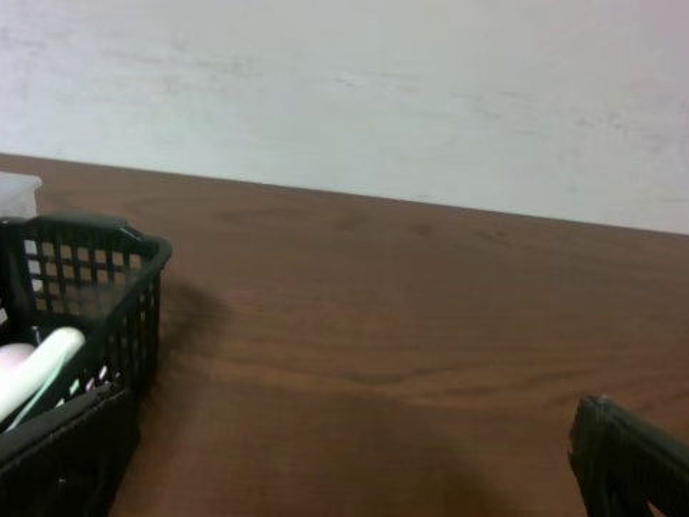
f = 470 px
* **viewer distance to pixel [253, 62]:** 52.2 cm
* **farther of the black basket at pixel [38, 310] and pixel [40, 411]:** the black basket at pixel [38, 310]
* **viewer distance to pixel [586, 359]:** 37.8 cm
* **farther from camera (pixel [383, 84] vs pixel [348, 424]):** pixel [383, 84]
